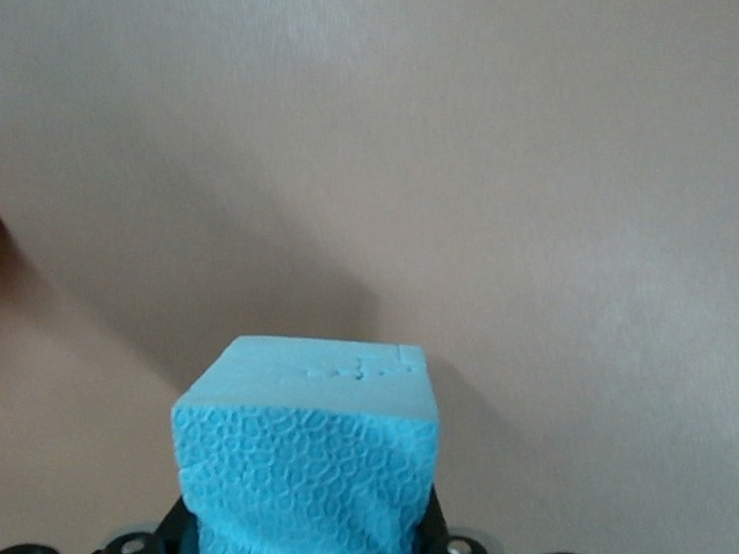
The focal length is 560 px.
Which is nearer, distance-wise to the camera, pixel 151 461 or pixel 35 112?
pixel 35 112

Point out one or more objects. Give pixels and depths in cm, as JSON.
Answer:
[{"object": "light blue cube", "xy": [308, 474], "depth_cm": 11.8}]

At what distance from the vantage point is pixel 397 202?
0.199m

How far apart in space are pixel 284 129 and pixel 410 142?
0.044m

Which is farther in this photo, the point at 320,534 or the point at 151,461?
the point at 151,461

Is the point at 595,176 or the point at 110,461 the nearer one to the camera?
the point at 595,176

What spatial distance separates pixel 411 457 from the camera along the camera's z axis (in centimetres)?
11.7

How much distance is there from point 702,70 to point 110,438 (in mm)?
257

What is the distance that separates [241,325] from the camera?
0.212 m

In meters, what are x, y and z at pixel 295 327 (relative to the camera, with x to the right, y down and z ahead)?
(-0.028, 0.019, 0.210)

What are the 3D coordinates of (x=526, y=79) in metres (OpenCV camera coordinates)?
(0.052, -0.065, 0.188)

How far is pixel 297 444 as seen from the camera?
0.117 meters

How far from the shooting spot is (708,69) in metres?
0.183

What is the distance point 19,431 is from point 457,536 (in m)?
0.203

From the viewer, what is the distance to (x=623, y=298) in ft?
0.653

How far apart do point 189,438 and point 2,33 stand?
17.5cm

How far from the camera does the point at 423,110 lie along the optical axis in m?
0.193

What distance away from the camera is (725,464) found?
0.680 ft
